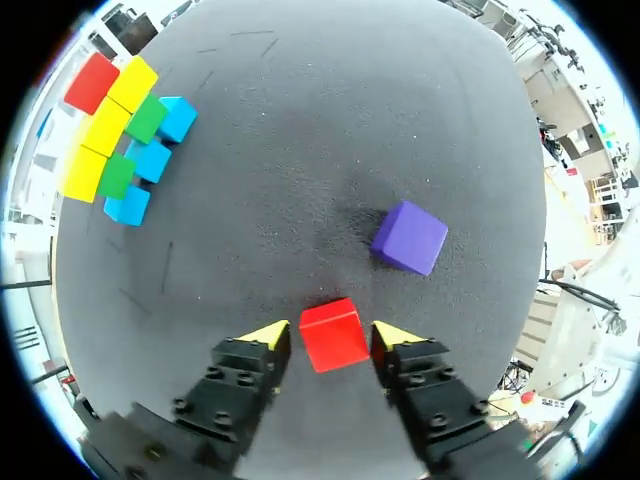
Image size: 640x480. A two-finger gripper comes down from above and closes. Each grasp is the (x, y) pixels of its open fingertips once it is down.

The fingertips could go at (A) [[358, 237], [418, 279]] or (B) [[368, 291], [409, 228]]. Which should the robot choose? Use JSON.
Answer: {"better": "A", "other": "finger_hits_object"}

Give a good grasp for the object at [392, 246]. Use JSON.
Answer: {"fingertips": [[342, 265], [444, 212]]}

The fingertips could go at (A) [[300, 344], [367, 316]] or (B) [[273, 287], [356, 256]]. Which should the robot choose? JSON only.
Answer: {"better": "A", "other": "misses"}

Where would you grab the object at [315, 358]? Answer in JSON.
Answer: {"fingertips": [[292, 339], [373, 315]]}

